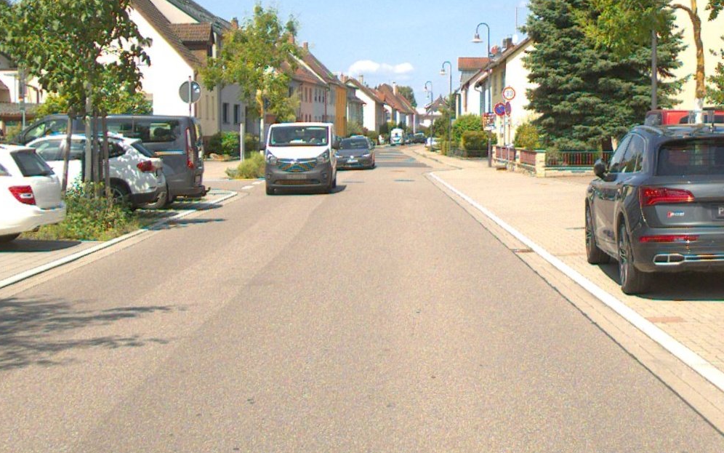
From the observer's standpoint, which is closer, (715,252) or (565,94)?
(715,252)

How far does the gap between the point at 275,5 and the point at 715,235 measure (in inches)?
1586

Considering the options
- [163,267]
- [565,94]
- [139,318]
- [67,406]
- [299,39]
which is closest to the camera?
[67,406]

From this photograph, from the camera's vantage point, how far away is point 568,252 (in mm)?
15733

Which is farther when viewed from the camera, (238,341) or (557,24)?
(557,24)

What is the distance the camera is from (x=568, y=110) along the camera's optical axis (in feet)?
147

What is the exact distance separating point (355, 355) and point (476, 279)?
4755mm

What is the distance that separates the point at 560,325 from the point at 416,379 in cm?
256

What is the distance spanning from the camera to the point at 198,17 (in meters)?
76.5

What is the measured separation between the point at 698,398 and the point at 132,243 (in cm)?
1241

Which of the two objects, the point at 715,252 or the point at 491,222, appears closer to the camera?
the point at 715,252

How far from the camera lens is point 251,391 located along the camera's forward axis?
7.20m

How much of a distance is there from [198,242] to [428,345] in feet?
31.9

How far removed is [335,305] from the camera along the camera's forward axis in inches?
428

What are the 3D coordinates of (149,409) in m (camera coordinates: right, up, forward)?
(-1.21, -0.99, 6.86)

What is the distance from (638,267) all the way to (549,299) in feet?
3.04

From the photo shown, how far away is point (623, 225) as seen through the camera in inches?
469

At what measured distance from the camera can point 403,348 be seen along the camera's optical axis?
8.65 metres

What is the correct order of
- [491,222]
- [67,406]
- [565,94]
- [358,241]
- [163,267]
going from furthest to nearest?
1. [565,94]
2. [491,222]
3. [358,241]
4. [163,267]
5. [67,406]

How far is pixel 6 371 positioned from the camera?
26.5 ft

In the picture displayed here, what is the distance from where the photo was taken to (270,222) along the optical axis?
71.2 feet

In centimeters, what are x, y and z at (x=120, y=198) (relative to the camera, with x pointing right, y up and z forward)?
(-469, 53, 2312)

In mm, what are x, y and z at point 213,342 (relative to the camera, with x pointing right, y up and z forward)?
(-1105, -814, 8894)
